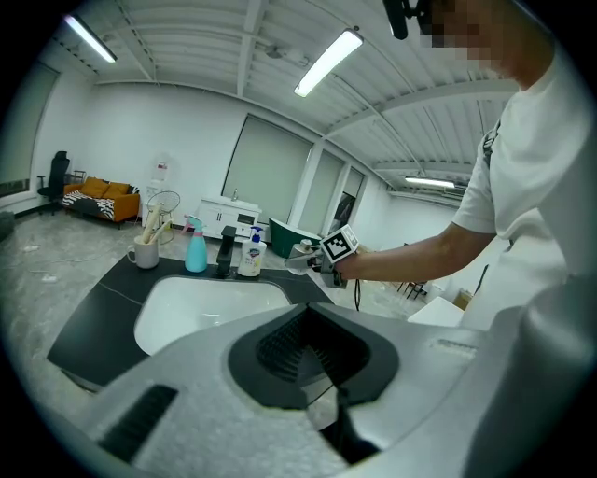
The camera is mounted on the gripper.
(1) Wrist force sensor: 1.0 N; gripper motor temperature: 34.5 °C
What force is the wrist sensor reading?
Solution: The wrist force sensor reads 1.0 N.
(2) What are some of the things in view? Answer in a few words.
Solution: Sink, spray bottle, pump bottle, mug, sofa, fan, person
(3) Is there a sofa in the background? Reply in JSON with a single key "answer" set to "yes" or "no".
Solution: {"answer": "yes"}
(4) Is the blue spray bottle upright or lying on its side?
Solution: The blue spray bottle is standing upright.
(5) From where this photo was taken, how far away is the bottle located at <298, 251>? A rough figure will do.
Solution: approximately 40 centimeters
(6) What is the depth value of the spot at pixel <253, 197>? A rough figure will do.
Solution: approximately 280 centimeters
